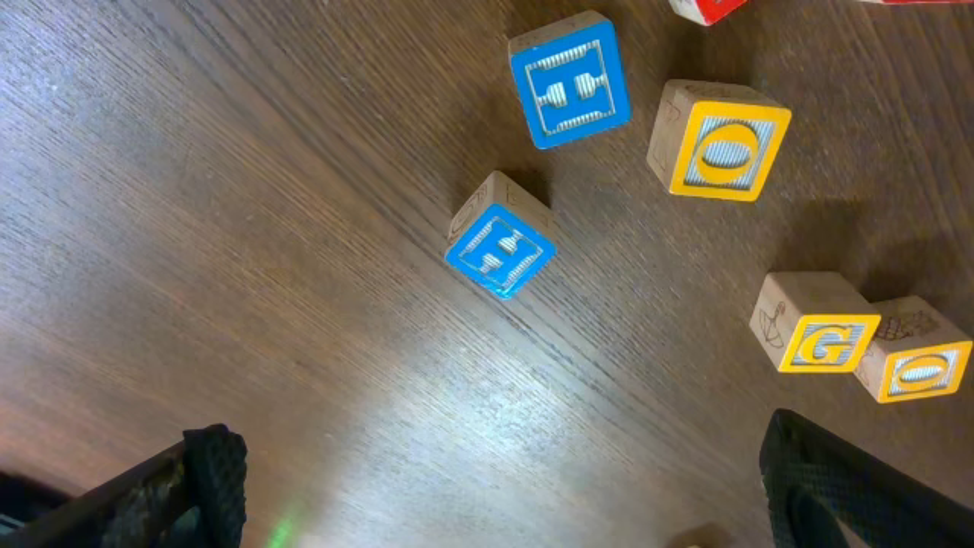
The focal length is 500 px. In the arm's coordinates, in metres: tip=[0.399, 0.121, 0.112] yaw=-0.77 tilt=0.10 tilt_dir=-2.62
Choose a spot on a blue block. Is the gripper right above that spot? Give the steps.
Blue block: at (502, 251)
Going straight down, the gripper lands at: (494, 235)
Offset right in the image ≈ 0.003 m
Offset up in the image ≈ -0.006 m
Image right, in the arm's axes = (cos(yaw), sin(yaw)) = (cos(-0.77), sin(-0.77)) = (0.718, -0.696)
Image up, in the arm's axes = (-sin(yaw), cos(yaw)) = (0.696, 0.718)
Move = offset right · image right + offset up · image up = 0.003 · (0.718, -0.696) + (-0.006) · (0.696, 0.718) = (-0.002, -0.006) m
Goal = tip + move = (0.399, 0.121) + (-0.002, -0.006) = (0.397, 0.115) m
Distance to move = √((-0.002)² + (-0.006)²) = 0.006 m
Lined up (within 0.02 m)? 0.006 < 0.02, so yes
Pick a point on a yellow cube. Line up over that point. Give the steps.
Yellow cube: at (915, 363)
Going straight down, the gripper lands at: (494, 235)
Offset right in the image ≈ 0.171 m
Offset up in the image ≈ -0.053 m
Image right, in the arm's axes = (cos(yaw), sin(yaw)) = (cos(-0.77), sin(-0.77)) = (0.718, -0.696)
Image up, in the arm's axes = (-sin(yaw), cos(yaw)) = (0.696, 0.718)
Move = offset right · image right + offset up · image up = 0.171 · (0.718, -0.696) + (-0.053) · (0.696, 0.718) = (0.086, -0.157) m
Goal = tip + move = (0.399, 0.121) + (0.086, -0.157) = (0.485, -0.036) m
Distance to move = √(0.086² + (-0.157)²) = 0.179 m
Already lined up (within 0.02 m)? 0.179 ≥ 0.02, so no
